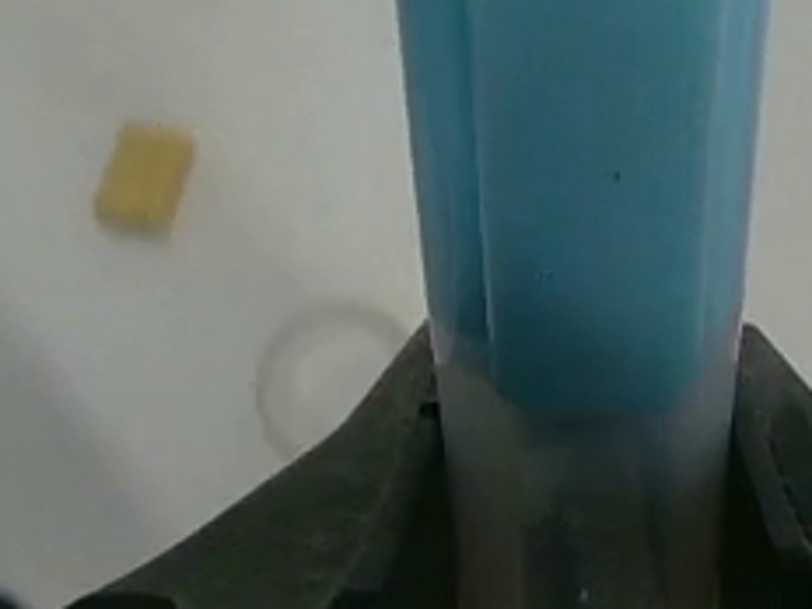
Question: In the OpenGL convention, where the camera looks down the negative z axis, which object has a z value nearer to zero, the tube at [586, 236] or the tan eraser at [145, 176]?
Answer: the tube

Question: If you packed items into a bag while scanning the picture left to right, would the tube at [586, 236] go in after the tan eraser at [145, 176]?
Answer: yes

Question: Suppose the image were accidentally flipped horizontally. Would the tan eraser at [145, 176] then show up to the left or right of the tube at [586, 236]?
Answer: right

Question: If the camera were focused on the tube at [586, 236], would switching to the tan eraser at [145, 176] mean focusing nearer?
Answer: no

